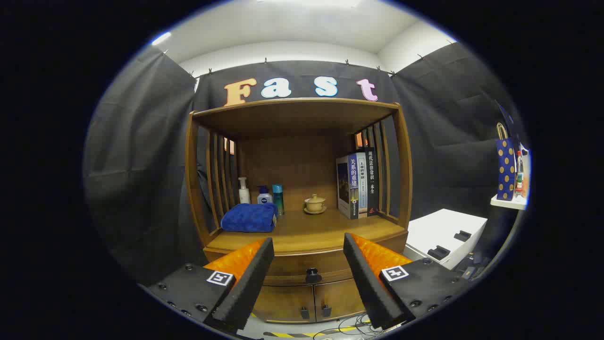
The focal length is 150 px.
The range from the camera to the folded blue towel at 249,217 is 433 mm.
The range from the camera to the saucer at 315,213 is 582 mm.
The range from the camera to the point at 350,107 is 376 mm.
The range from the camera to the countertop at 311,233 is 409 mm.
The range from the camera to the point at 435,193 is 977 mm.
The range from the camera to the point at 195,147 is 319 mm.
